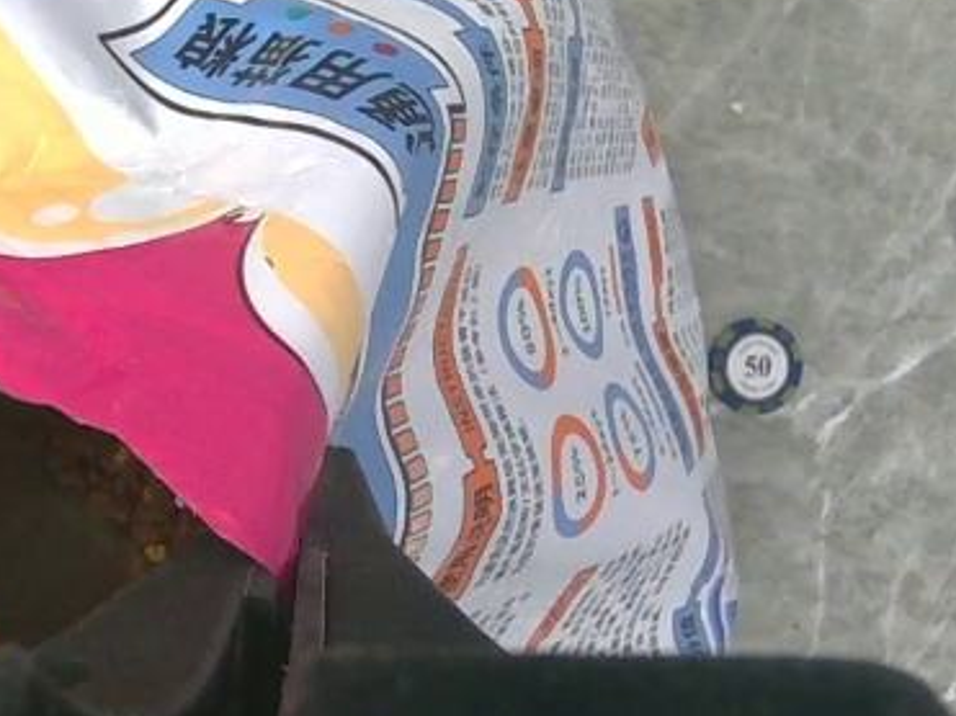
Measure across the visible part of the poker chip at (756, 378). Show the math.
Real size ≈ 3.8 cm
Opposite edges: (756, 320), (756, 413)
Apparent size = 413 − 320 = 93 px
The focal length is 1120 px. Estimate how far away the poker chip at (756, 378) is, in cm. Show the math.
Depth = focal length × real size / apparent size = 1120 × 3.8 / 93 = 45.8 cm
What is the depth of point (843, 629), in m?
0.471
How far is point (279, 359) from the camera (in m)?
0.129
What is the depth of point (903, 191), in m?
0.464
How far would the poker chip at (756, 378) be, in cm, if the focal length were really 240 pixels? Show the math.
Depth = focal length × real size / apparent size = 240 × 3.8 / 93 = 9.8 cm
